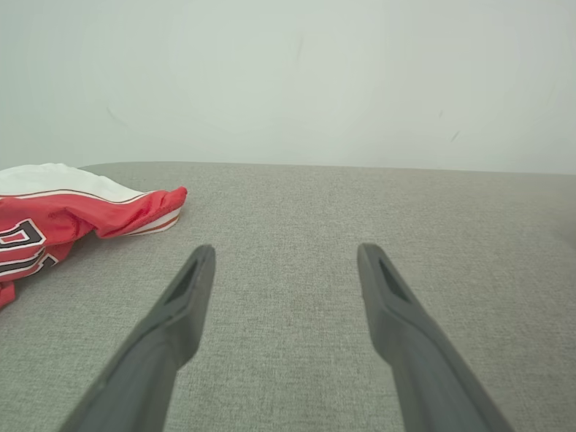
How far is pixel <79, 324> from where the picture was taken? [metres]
That's 0.220 metres.

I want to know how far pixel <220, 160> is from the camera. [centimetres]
63.1 centimetres or so.

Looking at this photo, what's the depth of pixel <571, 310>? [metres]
Roughly 0.236 metres.

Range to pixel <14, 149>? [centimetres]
62.2 centimetres from the camera.

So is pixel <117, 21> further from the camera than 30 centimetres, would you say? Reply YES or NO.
YES.

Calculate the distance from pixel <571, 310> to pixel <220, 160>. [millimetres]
About 530 millimetres.

